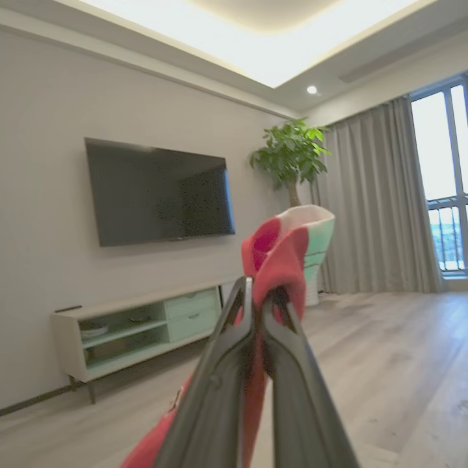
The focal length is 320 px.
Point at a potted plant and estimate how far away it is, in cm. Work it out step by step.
Position in the image: (290, 152)
Edge pixels: (271, 182), (314, 126)
Size in pixels = √((314 - 271)² + (182 - 126)²) = 71 px
Physical size ≈ 70.9 cm
Distance from the camera = focal length · physical size / size in pixels = 320 · 70.9 / 71 = 319.5 cm
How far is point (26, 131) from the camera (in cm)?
191.5
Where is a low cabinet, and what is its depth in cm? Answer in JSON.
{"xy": [131, 325], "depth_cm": 206.6}
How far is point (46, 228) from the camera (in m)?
1.950
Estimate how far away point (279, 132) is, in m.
3.220
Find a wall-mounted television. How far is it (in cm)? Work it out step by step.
Position in the image: (156, 191)
Edge pixels: (156, 148), (165, 240)
Size in pixels = √((165 - 156)² + (240 - 148)²) = 92 px
Physical size ≈ 70.5 cm
Distance from the camera = focal length · physical size / size in pixels = 320 · 70.5 / 92 = 245.2 cm
